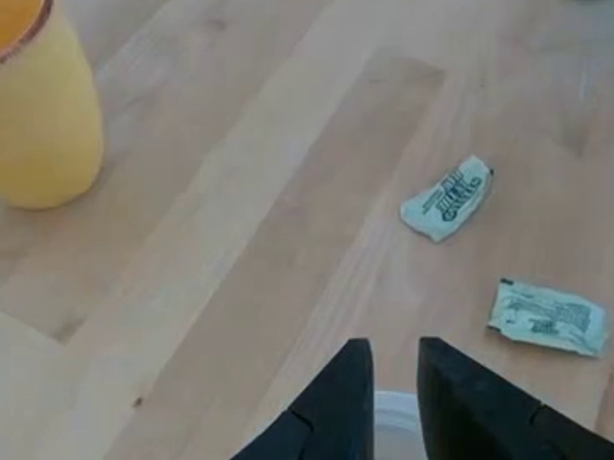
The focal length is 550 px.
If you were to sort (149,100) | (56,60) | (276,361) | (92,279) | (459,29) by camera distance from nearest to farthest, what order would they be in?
(56,60)
(276,361)
(92,279)
(149,100)
(459,29)

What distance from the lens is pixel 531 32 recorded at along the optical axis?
0.361m

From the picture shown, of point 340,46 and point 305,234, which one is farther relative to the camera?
point 340,46

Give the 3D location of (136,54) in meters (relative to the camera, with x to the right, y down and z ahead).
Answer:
(-0.105, -0.108, 0.350)

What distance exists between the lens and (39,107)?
0.232 metres

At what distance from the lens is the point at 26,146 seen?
0.791 ft

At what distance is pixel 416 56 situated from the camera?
350 mm

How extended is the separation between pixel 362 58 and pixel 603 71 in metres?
0.155

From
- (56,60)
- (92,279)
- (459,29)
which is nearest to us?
(56,60)

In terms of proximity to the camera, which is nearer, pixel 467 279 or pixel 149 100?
pixel 467 279

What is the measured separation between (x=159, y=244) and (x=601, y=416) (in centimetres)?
22.8

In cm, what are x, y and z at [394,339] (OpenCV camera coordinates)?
(4.2, 5.2, 25.7)

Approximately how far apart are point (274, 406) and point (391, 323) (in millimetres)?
67

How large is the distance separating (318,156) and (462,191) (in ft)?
0.269

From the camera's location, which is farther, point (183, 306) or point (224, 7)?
point (224, 7)

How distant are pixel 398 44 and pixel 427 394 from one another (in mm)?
303

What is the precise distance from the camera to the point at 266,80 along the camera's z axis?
34.0 centimetres

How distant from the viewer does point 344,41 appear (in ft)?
1.171

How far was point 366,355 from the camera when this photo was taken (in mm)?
95

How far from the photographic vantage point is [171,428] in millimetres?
238

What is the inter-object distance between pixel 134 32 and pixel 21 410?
0.235m

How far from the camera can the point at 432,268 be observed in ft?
0.904

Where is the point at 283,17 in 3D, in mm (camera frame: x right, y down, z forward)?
(-15, -139, 367)
